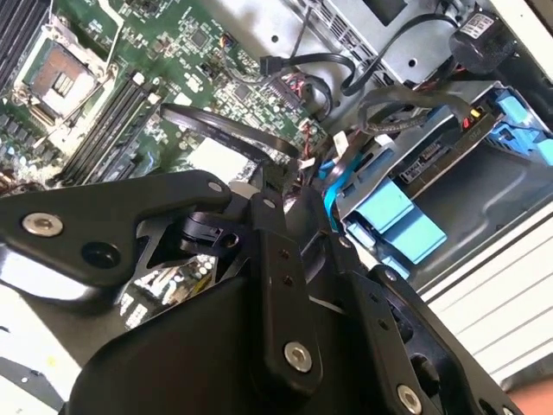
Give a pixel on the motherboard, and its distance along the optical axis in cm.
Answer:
(216, 52), 30.7 cm

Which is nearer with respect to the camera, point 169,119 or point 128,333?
point 128,333

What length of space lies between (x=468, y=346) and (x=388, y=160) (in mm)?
323

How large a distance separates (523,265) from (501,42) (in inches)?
11.36

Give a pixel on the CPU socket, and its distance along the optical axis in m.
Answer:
[60, 78], 0.324 m

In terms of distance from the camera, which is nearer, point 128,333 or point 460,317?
point 128,333

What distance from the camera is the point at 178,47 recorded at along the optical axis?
0.307m

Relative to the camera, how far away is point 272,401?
0.060 meters

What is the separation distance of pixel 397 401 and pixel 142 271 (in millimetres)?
74

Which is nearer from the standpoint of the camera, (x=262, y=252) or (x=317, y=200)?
(x=262, y=252)

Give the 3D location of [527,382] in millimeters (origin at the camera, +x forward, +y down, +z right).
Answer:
(524, 272, 390)

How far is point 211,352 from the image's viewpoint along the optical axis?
0.064m

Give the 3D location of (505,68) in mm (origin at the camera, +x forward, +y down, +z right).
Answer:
(194, -79, 132)

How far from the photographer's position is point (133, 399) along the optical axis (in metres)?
0.051

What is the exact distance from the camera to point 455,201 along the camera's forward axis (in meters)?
0.251

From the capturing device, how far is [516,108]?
172mm

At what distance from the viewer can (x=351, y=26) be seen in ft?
0.726

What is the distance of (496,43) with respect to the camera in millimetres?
178

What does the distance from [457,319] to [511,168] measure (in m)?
0.238
